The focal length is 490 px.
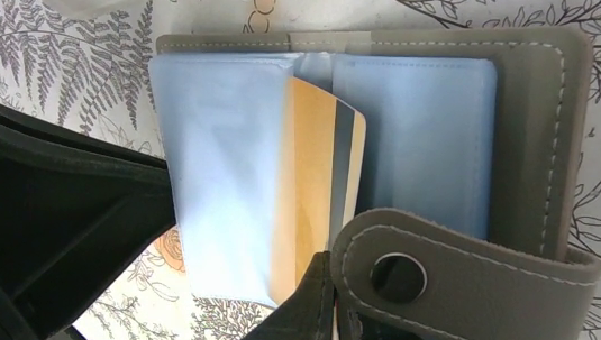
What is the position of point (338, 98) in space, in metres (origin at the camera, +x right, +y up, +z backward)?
(0.011, 0.019, -0.133)

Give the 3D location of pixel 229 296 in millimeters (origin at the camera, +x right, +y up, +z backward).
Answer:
(-27, -49, -188)

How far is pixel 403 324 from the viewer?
0.305ft

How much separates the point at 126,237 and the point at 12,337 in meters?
0.048

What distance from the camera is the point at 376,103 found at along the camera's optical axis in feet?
0.412

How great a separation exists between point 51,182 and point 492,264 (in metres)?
0.125

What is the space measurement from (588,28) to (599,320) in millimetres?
74

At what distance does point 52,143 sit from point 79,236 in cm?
3.0

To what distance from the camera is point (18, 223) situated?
0.476 feet

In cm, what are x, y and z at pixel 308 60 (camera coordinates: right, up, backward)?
(0.3, 3.3, -15.1)

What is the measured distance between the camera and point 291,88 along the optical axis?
0.151 m

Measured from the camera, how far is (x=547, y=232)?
10.8 centimetres

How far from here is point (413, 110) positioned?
0.392ft

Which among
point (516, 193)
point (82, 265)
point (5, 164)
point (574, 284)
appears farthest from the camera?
point (82, 265)

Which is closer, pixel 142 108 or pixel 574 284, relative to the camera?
pixel 574 284

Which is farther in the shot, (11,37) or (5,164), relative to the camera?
(11,37)

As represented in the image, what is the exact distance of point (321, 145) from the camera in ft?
0.461

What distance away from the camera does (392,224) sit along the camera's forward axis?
9.6cm

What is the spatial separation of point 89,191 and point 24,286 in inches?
1.32

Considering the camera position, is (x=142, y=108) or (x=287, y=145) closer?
(x=287, y=145)

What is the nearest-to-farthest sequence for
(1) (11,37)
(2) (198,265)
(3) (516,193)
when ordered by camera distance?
1. (3) (516,193)
2. (2) (198,265)
3. (1) (11,37)

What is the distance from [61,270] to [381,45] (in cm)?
12.4

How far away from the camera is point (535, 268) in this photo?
90 millimetres
